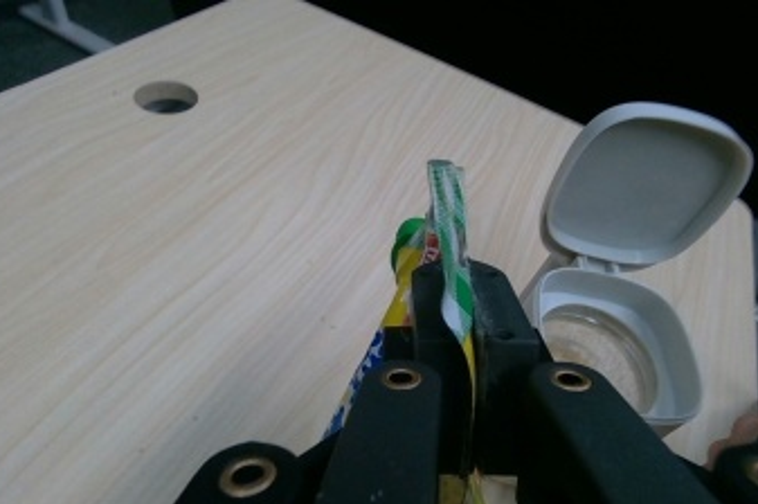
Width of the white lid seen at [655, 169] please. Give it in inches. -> 3.0 in.
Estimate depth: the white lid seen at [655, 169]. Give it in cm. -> 20.7 cm.
